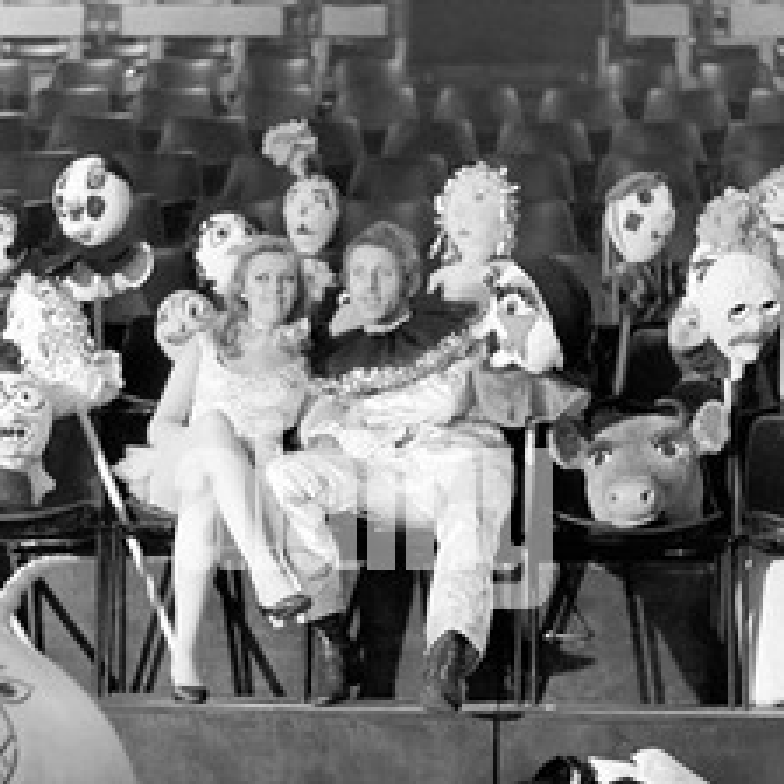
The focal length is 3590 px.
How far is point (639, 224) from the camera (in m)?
8.40
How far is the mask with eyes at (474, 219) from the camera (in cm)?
784.0
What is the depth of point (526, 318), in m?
7.37
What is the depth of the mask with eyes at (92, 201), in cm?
821.9
